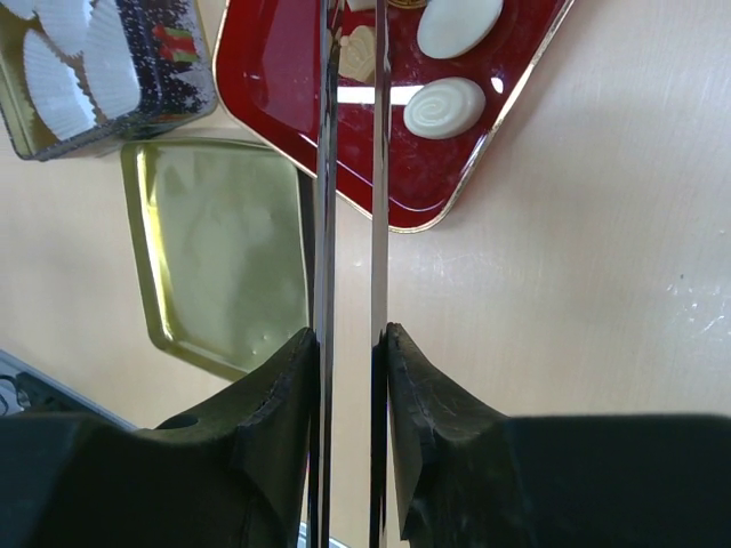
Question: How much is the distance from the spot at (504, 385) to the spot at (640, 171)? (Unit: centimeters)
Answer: 12.3 cm

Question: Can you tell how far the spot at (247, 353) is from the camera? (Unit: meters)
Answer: 0.346 m

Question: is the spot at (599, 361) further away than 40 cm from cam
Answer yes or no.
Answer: no

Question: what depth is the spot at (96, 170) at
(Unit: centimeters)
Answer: 38.3 cm

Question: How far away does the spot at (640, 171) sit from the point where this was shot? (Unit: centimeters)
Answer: 18.3 cm

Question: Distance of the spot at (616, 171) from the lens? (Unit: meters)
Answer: 0.187 m

